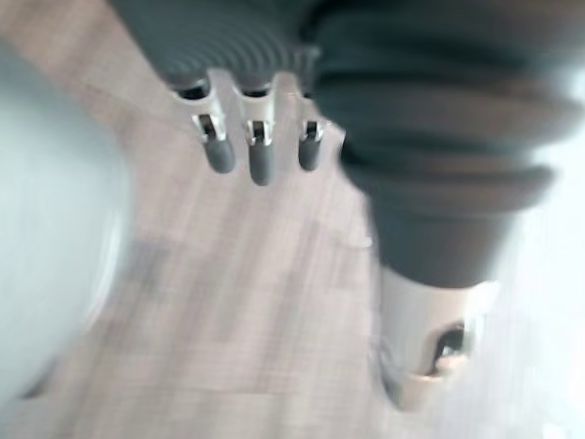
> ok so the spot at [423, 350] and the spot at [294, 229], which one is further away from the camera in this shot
the spot at [294, 229]
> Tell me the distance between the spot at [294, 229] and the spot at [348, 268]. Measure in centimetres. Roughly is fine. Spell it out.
nineteen centimetres
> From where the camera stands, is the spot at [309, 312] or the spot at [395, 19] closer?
the spot at [395, 19]
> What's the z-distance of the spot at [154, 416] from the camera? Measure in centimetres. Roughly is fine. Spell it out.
fifty-one centimetres
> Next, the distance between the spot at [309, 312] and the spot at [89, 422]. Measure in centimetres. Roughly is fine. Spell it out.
forty-four centimetres
